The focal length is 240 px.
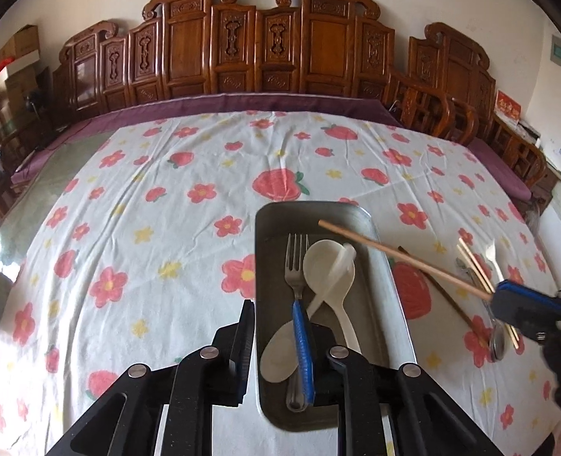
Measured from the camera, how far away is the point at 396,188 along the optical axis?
1.209 ft

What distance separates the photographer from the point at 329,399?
0.060 metres

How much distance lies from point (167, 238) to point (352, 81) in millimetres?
1168

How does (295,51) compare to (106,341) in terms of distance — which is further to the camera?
(295,51)

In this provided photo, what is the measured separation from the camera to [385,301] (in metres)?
0.199

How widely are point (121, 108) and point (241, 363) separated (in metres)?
1.515

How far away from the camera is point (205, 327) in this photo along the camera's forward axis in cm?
20.6

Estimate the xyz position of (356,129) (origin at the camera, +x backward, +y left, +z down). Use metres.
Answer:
(-0.515, -0.181, -0.235)

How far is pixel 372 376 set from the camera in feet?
0.198

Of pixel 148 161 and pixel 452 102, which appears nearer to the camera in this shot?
pixel 148 161

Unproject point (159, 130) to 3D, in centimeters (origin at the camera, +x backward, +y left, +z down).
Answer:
(-49.5, 29.1, -24.4)

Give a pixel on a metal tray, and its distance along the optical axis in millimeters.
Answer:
(382,279), 208 millimeters

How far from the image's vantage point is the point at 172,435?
0.121 ft

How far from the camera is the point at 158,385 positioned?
0.059m

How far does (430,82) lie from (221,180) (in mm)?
1336

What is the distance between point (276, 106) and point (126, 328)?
925 millimetres

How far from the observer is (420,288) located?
0.800 ft

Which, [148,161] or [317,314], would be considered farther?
[148,161]

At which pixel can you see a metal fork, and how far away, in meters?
(295, 263), 0.244 meters
